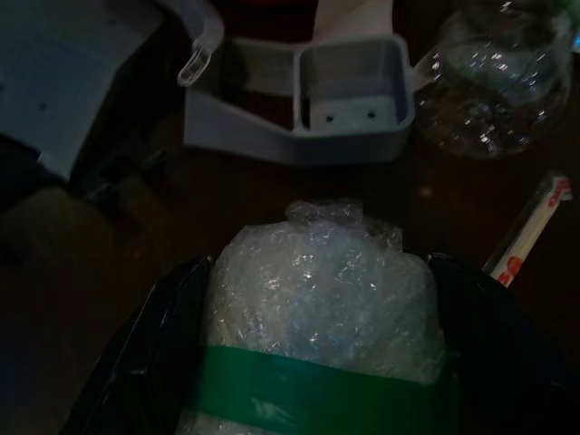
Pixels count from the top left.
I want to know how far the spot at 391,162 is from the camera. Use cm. 16.6 cm
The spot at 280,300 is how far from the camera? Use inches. 3.4 in
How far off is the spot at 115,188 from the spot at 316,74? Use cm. 9.6 cm
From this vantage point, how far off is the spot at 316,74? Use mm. 162 mm
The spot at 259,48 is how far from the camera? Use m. 0.151 m
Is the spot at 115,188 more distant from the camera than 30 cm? No
